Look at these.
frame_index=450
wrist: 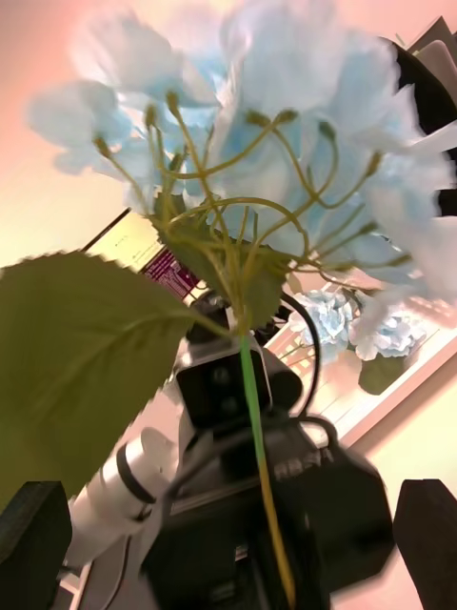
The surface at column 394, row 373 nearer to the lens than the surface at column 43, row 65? Yep.
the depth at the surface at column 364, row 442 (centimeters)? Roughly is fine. The z-distance from the camera to the surface at column 364, row 442 is 54cm.
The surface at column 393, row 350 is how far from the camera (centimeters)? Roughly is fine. The camera depth at the surface at column 393, row 350 is 60cm.
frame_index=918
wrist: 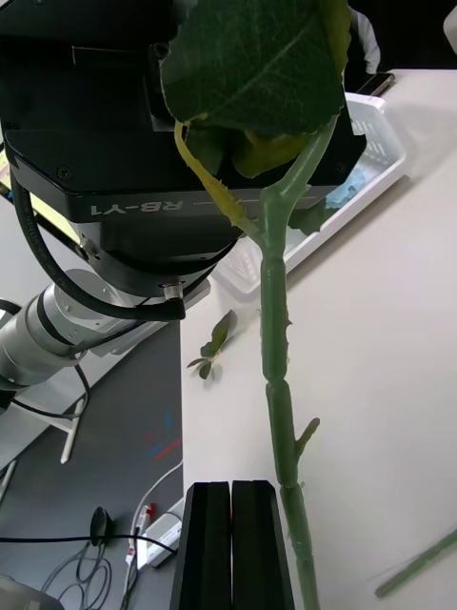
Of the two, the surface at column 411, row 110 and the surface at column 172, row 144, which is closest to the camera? Comparing how far the surface at column 411, row 110 and the surface at column 172, row 144 are from the camera, the nearer is the surface at column 172, row 144.
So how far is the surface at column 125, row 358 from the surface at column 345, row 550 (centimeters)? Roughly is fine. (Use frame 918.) The surface at column 125, row 358 and the surface at column 345, row 550 are 304cm apart.
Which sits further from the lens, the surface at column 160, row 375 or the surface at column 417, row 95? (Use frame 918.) Of the surface at column 417, row 95 and the surface at column 160, row 375, the more distant from the viewpoint is the surface at column 160, row 375.
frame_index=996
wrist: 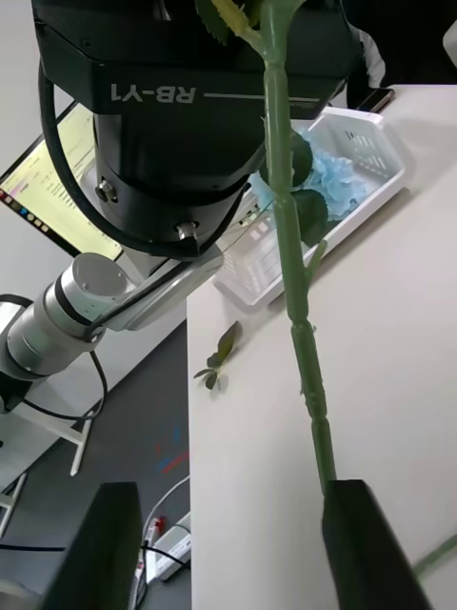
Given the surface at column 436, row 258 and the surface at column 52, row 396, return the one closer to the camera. Between the surface at column 436, row 258 and the surface at column 52, row 396, the lens is nearest to the surface at column 436, row 258.
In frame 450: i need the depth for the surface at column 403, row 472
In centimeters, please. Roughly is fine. The z-distance from the camera to the surface at column 403, row 472 is 46cm.
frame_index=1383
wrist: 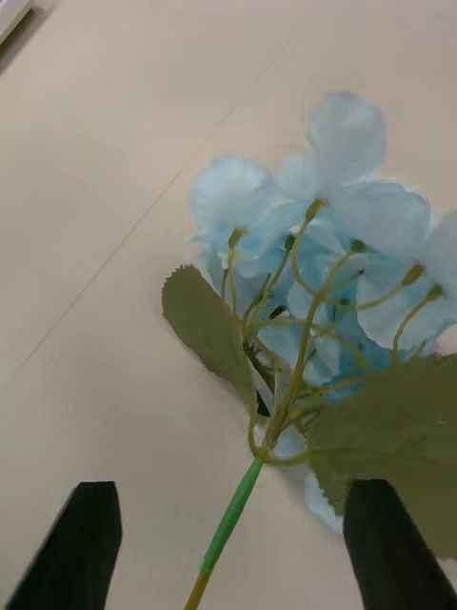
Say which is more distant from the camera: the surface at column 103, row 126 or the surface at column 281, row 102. Given the surface at column 103, row 126 and the surface at column 281, row 102, the farther one from the lens is the surface at column 103, row 126.
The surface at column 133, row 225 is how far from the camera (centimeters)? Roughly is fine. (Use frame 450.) The estimated depth of the surface at column 133, row 225 from the camera is 207cm.
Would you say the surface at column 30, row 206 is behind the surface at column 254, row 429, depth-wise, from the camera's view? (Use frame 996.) Yep.
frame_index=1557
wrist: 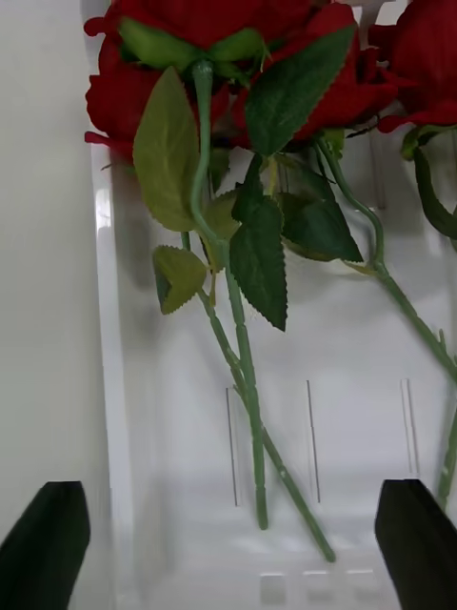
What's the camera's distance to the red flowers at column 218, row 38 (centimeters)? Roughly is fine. The red flowers at column 218, row 38 lie at roughly 16cm from the camera.
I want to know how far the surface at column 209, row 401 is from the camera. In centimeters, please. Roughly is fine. The depth of the surface at column 209, row 401 is 24cm.
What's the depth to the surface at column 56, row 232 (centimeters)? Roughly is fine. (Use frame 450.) The surface at column 56, row 232 lies at roughly 208cm from the camera.
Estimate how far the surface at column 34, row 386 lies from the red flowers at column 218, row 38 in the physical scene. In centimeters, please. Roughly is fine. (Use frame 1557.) Taking depth into account, the red flowers at column 218, row 38 and the surface at column 34, row 386 are 24cm apart.
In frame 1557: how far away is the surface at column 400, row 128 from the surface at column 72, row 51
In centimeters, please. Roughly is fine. Measured point to point, the surface at column 72, row 51 and the surface at column 400, row 128 are 24cm apart.
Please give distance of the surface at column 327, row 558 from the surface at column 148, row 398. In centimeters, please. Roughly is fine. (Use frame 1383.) The Euclidean distance from the surface at column 327, row 558 to the surface at column 148, row 398 measures 14cm.
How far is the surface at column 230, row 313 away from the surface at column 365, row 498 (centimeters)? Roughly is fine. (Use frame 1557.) The surface at column 365, row 498 lies at a distance from the surface at column 230, row 313 of about 14cm.
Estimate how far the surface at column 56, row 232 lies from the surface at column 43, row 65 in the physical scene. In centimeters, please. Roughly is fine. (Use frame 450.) The distance separating the surface at column 43, row 65 and the surface at column 56, row 232 is roughly 89cm.
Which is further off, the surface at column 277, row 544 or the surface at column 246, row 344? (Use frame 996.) As for the surface at column 277, row 544 and the surface at column 246, row 344, the farther away is the surface at column 246, row 344.
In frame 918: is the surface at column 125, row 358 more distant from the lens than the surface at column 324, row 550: Yep.
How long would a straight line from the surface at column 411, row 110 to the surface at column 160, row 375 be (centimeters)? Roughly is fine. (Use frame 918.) The real-world distance between the surface at column 411, row 110 and the surface at column 160, row 375 is approximately 220cm.
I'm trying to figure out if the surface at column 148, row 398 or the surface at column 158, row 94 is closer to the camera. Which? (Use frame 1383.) Looking at the surface at column 148, row 398 and the surface at column 158, row 94, the camera sits closer to the surface at column 148, row 398.
